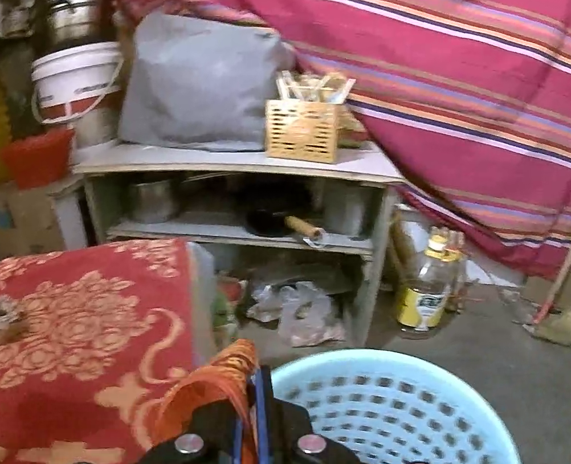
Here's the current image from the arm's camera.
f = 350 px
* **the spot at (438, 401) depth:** 11 inches
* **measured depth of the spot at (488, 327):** 44 inches
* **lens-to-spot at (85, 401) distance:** 10 inches
